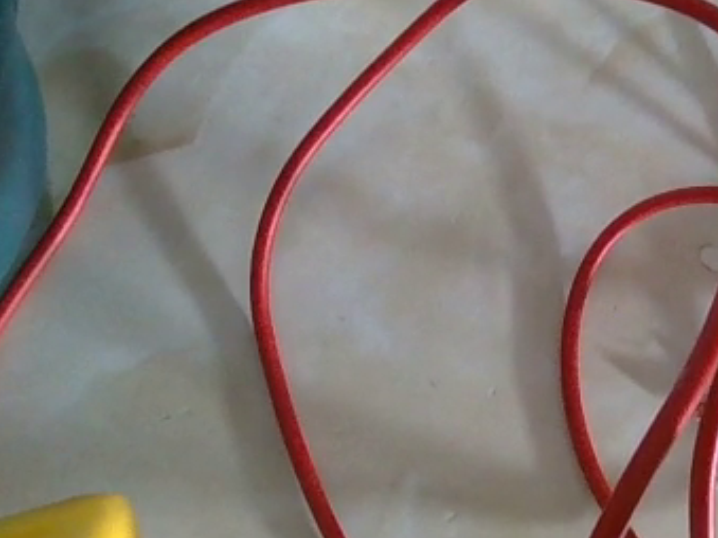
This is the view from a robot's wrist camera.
**Estimate the distance between the camera and the spot at (666,172).
a) 11 cm
b) 7 cm
c) 16 cm
d) 5 cm**
c) 16 cm

**What's the camera's distance to the spot at (168,392)?
a) 8 cm
b) 15 cm**
b) 15 cm

**How far from the camera would you say the spot at (431,524) is?
a) 8 cm
b) 14 cm
c) 3 cm
d) 5 cm**
b) 14 cm

**Is it the case that the spot at (13,505) is closer to the camera than the spot at (460,39)?
a) No
b) Yes**
b) Yes

**What distance is the spot at (206,219) from the camera at?
a) 10 cm
b) 15 cm**
b) 15 cm

**Camera-to-spot at (515,200) range?
a) 16 cm
b) 26 cm
c) 10 cm**
a) 16 cm

**Not the pixel distance, the real one: how far is the spot at (666,172) from the spot at (206,219)?
a) 3 cm
b) 9 cm
c) 5 cm**
b) 9 cm

